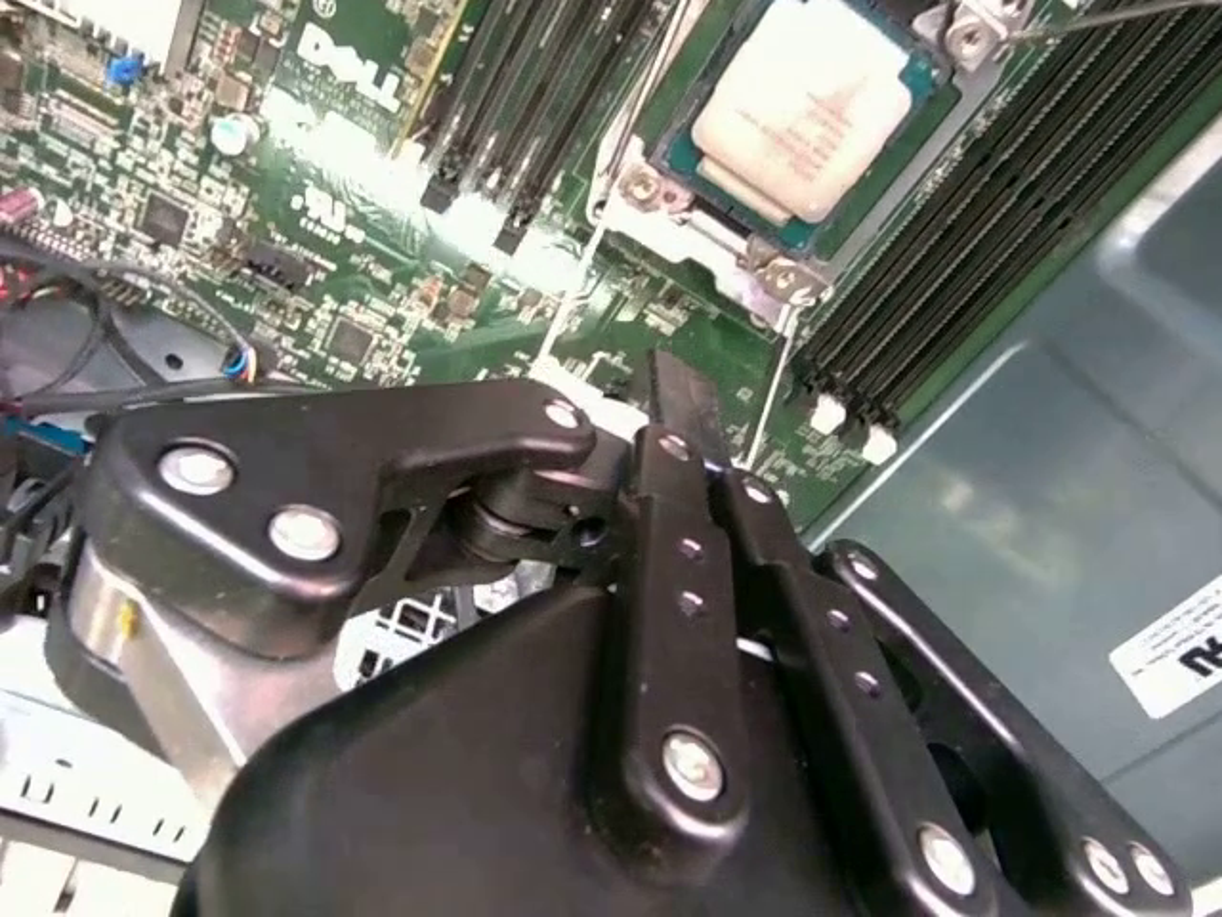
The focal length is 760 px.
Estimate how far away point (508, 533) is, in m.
0.110
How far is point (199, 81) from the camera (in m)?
0.189
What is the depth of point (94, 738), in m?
0.207
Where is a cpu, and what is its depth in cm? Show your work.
Position in the image: (812, 115)
Endpoints: (735, 57), (875, 157)
Apparent span = sqrt((875 - 735)^2 + (157 - 57)^2) = 172 px
True span: about 4.3 cm
Distance from the camera = focal length * true span / apparent span = 760 * 4.3 / 172 = 19.0 cm
